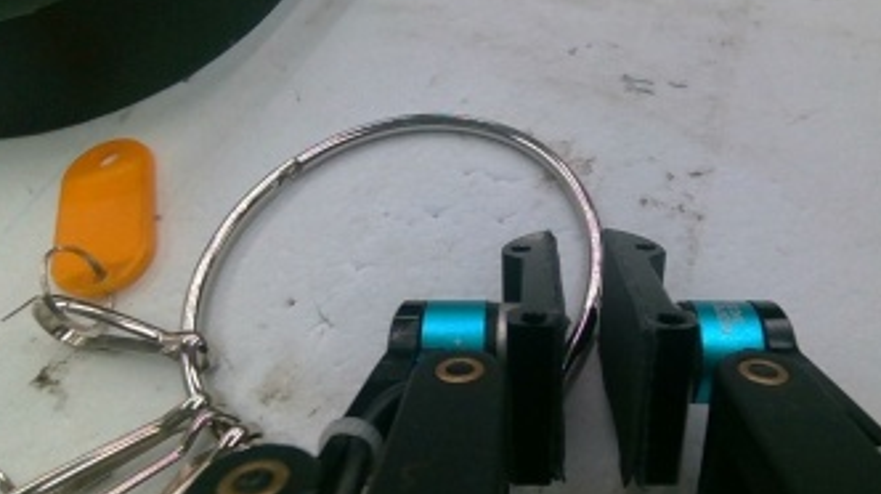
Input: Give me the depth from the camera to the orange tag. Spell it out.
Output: One hundred thirty-five millimetres
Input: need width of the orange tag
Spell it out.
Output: Twenty-four millimetres
